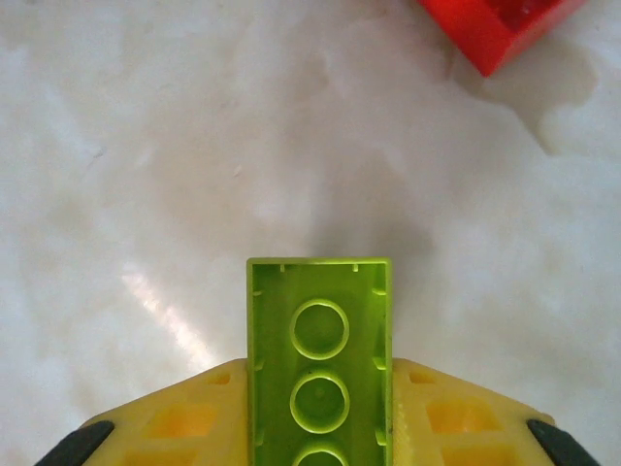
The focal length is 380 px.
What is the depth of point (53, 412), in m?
0.118
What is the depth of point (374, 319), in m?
0.085
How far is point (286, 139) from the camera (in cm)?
11.2
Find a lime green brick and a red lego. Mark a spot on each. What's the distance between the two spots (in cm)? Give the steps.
Lime green brick: pixel (320, 322), depth ≈ 8.6 cm
Red lego: pixel (490, 29), depth ≈ 8.6 cm
Difference in the image plane ≈ 7.7 cm
Depth difference = 8.6 - 8.6 = 0.0 cm
Distance = √(difference in the image plane² + depth difference²) = √(7.7² + 0.0²) = 7.7 cm
